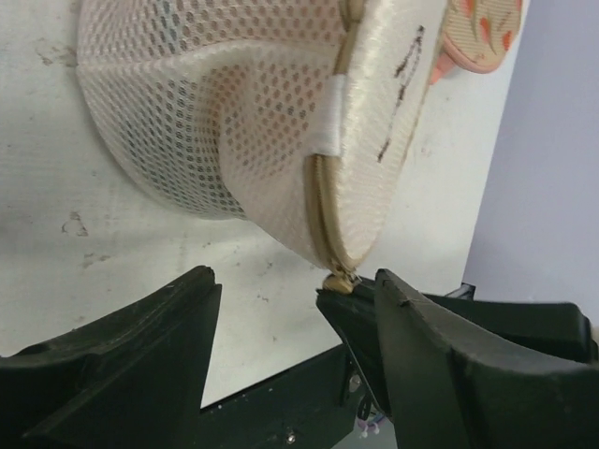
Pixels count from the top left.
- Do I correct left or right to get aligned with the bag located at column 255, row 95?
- left
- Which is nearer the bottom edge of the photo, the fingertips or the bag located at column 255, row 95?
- the fingertips
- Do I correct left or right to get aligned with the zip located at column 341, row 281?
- right
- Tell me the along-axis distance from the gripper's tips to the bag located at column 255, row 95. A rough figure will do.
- 4 centimetres
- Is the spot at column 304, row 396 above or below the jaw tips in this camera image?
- below
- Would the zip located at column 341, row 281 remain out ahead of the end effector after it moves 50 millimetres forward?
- nope
